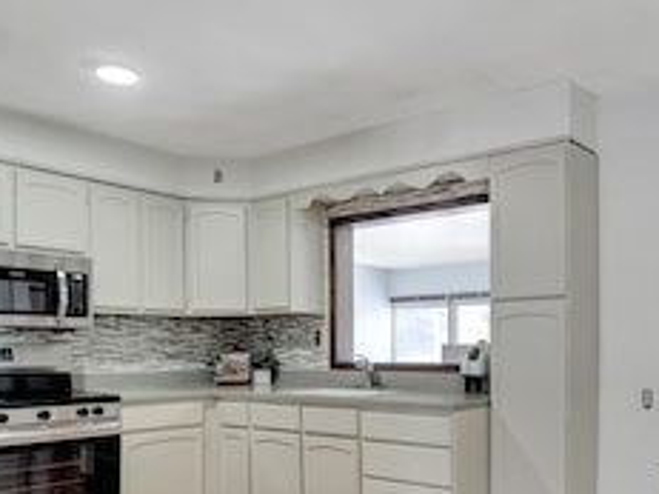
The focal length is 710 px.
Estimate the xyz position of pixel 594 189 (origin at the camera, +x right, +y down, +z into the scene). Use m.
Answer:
(1.36, -0.28, 3.47)

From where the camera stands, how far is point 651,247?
322 cm

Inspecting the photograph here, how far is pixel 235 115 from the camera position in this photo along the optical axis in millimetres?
4259

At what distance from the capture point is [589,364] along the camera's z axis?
10.8ft

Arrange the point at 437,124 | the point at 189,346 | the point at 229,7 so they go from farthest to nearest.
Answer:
the point at 189,346
the point at 437,124
the point at 229,7

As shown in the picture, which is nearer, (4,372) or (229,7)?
(229,7)

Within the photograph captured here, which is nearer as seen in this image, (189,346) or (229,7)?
(229,7)

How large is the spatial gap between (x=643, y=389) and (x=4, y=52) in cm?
319

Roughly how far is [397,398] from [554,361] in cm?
93

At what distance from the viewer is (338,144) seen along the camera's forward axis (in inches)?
177

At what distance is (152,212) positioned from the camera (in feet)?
16.2

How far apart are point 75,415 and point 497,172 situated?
8.36 ft

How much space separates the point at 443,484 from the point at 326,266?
1910 millimetres

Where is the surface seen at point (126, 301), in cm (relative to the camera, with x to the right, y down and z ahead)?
(-116, 39, 473)

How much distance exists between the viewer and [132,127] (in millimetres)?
4574

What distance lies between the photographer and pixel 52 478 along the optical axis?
3903 millimetres

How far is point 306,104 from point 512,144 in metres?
1.12

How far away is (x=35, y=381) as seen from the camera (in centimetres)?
438

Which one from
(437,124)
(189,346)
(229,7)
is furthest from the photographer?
(189,346)

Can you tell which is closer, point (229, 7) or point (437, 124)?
point (229, 7)

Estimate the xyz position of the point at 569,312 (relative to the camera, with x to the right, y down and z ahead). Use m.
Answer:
(1.16, 0.31, 3.22)

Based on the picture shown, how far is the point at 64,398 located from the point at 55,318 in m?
0.49

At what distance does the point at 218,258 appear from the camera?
5.03 m
